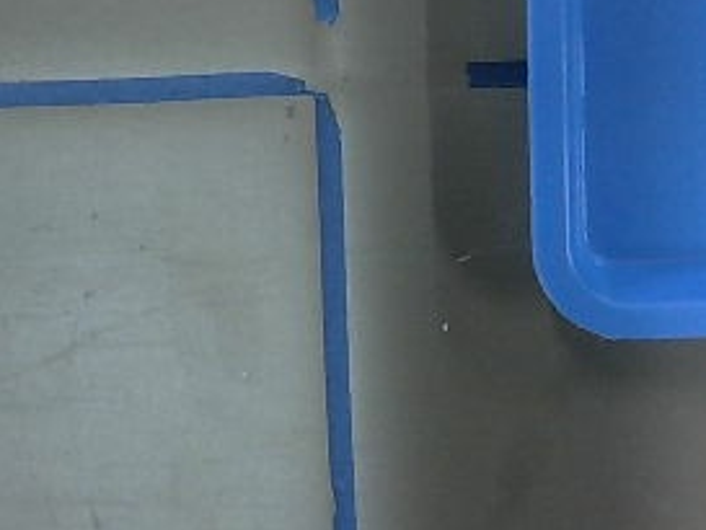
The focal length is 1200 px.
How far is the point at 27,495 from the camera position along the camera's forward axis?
515 mm

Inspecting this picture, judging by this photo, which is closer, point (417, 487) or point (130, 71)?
point (130, 71)

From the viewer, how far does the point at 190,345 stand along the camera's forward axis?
0.500 metres

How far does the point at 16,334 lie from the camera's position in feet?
1.642

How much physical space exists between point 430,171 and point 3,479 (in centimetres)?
22.2

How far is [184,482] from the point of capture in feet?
1.684

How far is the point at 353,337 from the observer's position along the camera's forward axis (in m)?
0.499

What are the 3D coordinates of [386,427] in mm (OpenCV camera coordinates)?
(14, 68, 507)

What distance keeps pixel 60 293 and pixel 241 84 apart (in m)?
0.115

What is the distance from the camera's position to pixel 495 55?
1.553 feet

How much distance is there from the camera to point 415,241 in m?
0.490

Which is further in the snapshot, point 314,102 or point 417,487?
point 417,487

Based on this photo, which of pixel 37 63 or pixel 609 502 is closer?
pixel 37 63

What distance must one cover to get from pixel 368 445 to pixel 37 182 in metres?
0.175

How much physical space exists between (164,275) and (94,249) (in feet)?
0.100

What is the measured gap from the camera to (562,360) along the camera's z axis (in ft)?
1.639

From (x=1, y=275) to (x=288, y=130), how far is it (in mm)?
134

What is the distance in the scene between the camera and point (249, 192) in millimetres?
487

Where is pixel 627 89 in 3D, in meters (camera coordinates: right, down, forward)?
(0.109, -0.070, 0.474)

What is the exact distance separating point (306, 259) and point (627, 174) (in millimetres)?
134

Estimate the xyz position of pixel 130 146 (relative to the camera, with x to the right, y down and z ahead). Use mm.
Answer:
(-90, -48, 483)
